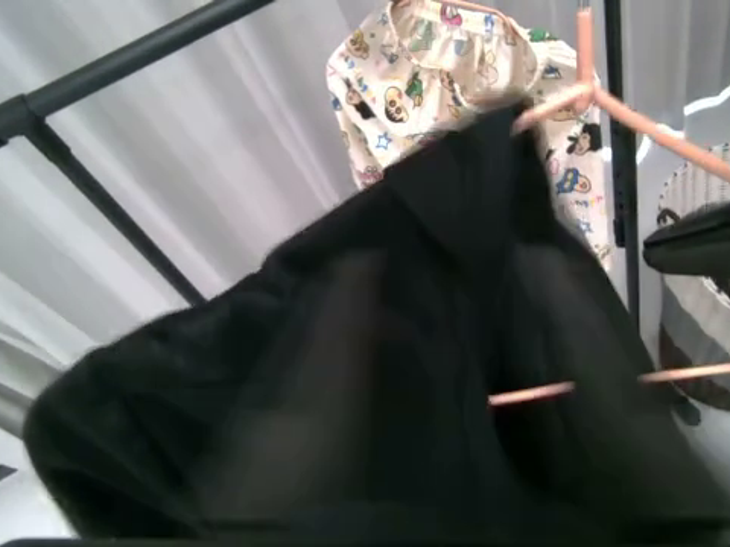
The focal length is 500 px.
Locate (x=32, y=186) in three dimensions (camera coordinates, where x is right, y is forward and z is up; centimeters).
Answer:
(-79.2, 124.0, 20.9)

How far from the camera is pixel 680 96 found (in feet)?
5.656

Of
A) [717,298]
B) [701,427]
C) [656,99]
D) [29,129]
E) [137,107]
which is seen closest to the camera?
[29,129]

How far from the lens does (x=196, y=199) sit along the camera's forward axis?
1405mm

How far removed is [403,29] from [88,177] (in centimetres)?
40.4

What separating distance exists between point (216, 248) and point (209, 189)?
193 mm

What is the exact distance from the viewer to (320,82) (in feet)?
4.344

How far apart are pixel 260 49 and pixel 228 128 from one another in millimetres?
218

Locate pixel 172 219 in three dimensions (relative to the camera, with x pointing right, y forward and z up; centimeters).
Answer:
(-52.7, 140.9, 14.8)

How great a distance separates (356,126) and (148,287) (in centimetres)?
101.7

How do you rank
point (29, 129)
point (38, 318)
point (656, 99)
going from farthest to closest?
point (656, 99)
point (38, 318)
point (29, 129)

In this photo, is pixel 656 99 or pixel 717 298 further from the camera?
pixel 656 99

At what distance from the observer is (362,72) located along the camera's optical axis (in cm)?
68.1

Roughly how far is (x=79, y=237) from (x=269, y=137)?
0.565 metres

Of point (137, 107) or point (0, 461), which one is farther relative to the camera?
point (0, 461)

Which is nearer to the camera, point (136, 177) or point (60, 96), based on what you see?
point (60, 96)

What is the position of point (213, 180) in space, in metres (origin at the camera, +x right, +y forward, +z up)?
(-0.410, 1.389, 0.255)

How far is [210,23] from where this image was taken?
53.8cm

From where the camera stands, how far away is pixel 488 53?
58.1 centimetres

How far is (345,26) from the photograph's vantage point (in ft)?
4.052

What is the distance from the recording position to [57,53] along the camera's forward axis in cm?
110.1

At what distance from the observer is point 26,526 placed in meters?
1.614

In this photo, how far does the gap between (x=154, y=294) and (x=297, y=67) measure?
78.9 cm
